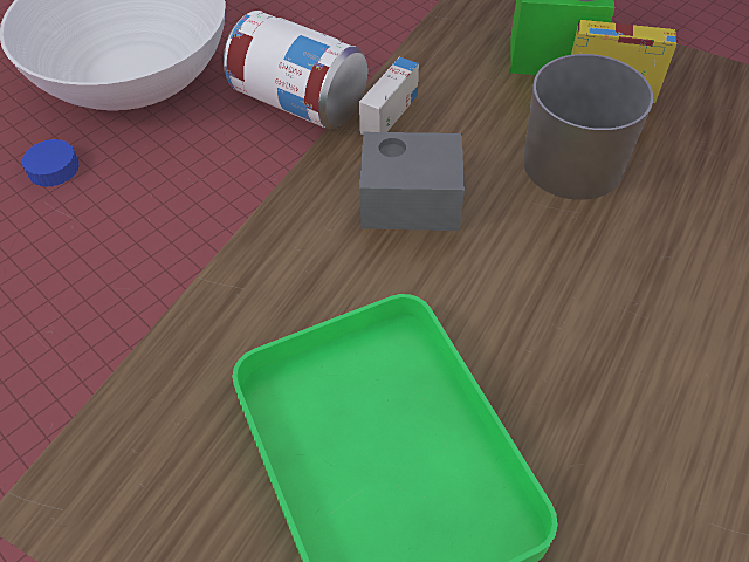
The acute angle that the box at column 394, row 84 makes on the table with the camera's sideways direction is 60°.
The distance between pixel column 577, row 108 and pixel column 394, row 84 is 159 mm.
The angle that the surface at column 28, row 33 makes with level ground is 65°.
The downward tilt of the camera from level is 53°.
